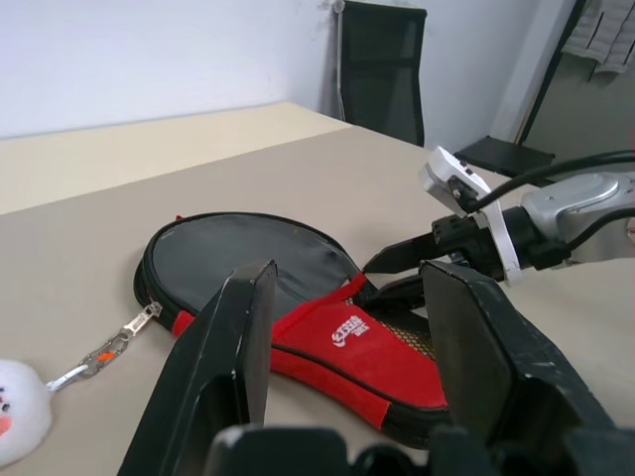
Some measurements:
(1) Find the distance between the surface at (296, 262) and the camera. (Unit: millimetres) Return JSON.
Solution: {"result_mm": 350}
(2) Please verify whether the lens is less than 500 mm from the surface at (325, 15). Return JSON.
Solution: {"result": false}
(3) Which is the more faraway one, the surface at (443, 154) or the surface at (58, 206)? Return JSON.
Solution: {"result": "surface at (58, 206)"}
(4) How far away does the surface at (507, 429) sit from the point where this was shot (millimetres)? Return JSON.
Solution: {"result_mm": 68}
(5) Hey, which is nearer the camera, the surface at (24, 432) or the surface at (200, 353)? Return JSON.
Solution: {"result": "surface at (200, 353)"}
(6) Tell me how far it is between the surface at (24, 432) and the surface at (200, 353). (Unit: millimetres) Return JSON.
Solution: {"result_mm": 199}
